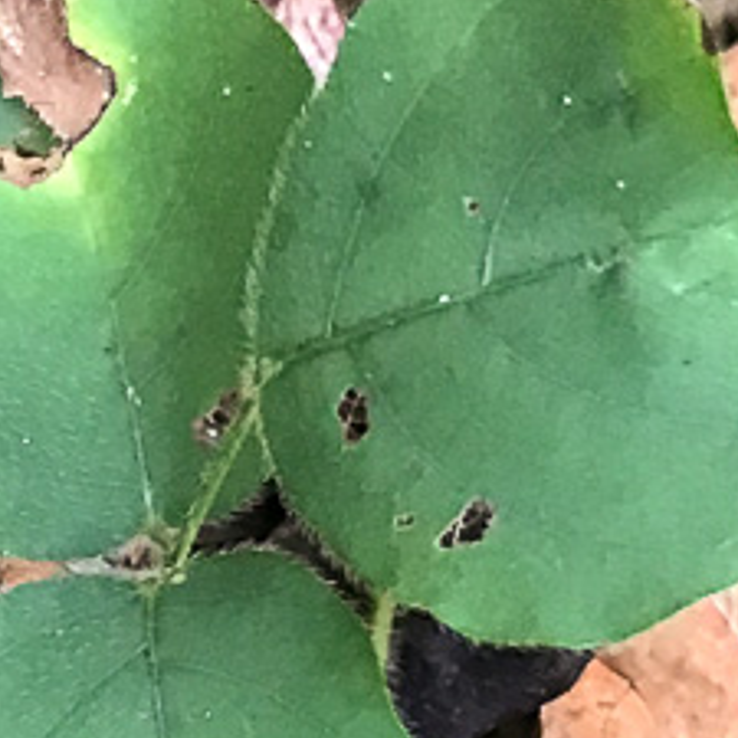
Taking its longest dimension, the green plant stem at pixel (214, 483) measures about 0.017 m.
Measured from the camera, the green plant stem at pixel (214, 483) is 0.227 m away.
